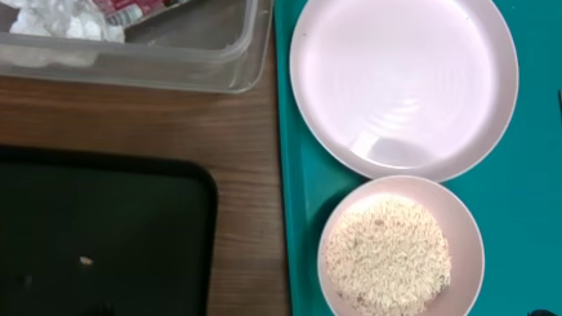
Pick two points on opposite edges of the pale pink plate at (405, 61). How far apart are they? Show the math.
Physical span ≈ 18.8 cm
Opposite edges: (289, 60), (519, 74)
Apparent span = √((519 − 289)² + (74 − 60)²) = 230 px
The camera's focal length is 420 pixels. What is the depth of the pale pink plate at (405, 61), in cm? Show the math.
Depth = focal length × physical span / apparent span = 420 × 18.8 / 230 = 34.3 cm
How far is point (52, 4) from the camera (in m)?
0.269
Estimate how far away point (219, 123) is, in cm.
32.9
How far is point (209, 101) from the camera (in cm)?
33.0
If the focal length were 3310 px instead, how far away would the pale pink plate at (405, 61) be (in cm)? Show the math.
Depth = focal length × physical span / apparent span = 3310 × 18.8 / 230 = 270.6 cm
